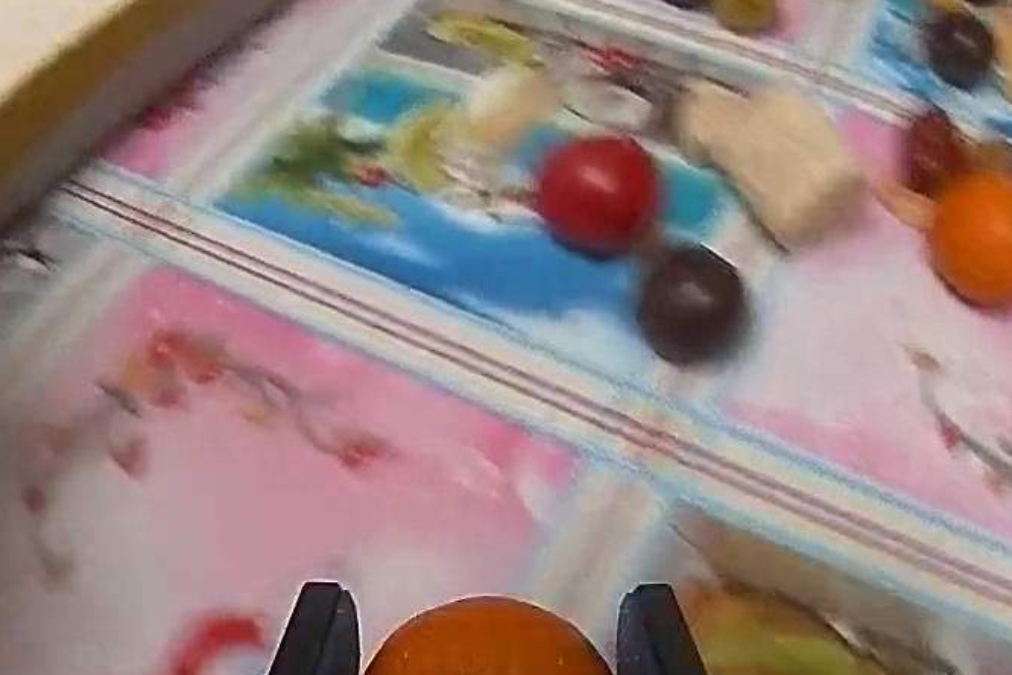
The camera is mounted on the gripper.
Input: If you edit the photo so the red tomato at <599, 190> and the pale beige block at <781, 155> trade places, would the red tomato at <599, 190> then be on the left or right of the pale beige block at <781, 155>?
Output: right
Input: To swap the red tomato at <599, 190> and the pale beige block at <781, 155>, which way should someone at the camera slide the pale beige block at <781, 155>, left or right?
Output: left
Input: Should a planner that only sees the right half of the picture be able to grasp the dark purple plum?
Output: yes
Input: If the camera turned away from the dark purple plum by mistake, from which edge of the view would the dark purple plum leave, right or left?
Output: right
